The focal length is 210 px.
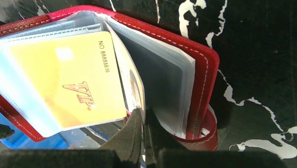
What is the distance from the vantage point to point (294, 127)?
0.300ft

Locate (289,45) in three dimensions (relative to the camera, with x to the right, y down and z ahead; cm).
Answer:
(4.7, -1.3, 7.0)

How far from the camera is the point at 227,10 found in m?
0.074

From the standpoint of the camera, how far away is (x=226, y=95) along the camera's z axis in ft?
0.338

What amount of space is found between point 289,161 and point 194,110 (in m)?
0.056

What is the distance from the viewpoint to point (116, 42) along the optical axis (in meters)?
0.115

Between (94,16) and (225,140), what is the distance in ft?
0.354

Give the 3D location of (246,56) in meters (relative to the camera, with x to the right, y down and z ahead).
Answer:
(0.038, -0.011, 0.082)

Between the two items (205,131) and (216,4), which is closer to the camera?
(216,4)

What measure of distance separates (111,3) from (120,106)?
3.16 inches

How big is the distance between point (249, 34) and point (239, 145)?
7.6 cm

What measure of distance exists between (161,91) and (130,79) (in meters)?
0.021

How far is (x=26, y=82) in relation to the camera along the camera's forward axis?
127 mm

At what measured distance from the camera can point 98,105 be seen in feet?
0.512

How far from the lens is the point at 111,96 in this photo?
0.152 meters

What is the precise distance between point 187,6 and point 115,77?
0.073 m

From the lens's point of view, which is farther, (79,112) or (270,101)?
(79,112)

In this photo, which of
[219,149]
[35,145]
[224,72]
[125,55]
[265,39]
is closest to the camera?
[265,39]

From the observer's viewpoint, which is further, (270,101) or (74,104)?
(74,104)

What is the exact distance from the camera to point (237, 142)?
0.406 feet

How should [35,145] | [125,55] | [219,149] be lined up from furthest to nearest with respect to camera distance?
[35,145]
[219,149]
[125,55]

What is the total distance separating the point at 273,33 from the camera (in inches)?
2.77

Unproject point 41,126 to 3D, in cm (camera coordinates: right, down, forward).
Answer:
(-8.3, 3.3, 16.0)
